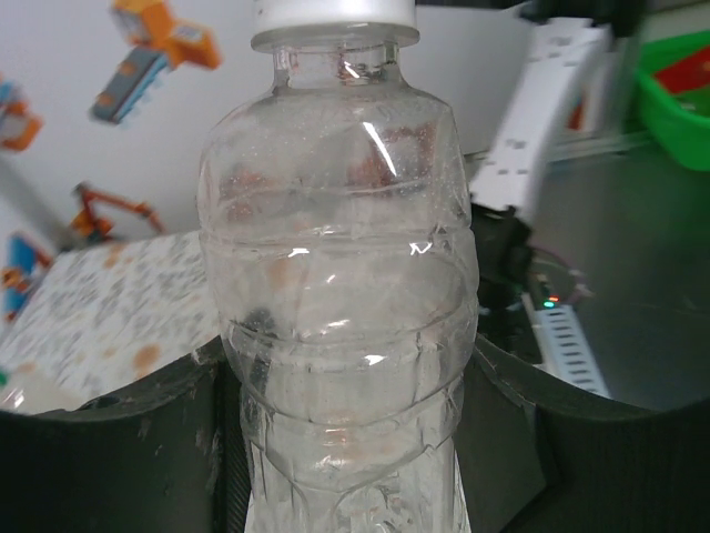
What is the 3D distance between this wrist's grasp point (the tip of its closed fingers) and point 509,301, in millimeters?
400

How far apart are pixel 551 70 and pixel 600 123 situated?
0.378 meters

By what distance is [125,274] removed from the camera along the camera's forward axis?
738mm

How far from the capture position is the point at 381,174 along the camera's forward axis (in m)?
0.078

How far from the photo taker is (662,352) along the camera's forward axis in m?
0.454

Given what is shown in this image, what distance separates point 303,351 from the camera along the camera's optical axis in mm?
78

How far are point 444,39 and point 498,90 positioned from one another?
0.121 metres

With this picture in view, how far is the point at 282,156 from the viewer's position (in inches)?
3.17

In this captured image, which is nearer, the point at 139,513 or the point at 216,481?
the point at 139,513

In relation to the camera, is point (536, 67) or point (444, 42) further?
point (444, 42)

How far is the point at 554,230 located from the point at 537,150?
229 mm

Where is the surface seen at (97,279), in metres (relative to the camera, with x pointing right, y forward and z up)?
(-0.439, 0.746, -0.020)

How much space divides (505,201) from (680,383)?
0.834 feet

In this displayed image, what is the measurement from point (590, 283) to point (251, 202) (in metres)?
0.548

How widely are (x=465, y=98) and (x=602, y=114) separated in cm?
22.3

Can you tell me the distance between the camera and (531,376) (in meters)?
0.089

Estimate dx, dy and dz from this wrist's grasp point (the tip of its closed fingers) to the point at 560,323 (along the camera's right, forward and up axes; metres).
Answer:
(0.242, 0.352, -0.046)

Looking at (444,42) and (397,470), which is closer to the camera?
(397,470)

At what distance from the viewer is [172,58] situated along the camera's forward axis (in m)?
0.631

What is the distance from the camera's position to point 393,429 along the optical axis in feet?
0.275

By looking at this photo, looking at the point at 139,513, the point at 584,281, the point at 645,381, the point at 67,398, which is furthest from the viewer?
the point at 584,281

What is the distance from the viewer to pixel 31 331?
692 millimetres

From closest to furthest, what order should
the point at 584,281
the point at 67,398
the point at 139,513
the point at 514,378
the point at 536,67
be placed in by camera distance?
the point at 139,513 < the point at 514,378 < the point at 536,67 < the point at 67,398 < the point at 584,281

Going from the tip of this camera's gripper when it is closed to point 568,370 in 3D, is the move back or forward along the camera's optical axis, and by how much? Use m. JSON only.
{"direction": "forward", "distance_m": 0.313}

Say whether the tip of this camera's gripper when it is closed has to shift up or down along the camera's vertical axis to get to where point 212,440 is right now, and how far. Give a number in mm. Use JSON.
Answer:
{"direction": "down", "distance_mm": 18}

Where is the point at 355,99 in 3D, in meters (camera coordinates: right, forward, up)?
(0.001, 0.080, 0.031)

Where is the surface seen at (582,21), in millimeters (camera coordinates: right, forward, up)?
(203, 376, 215)
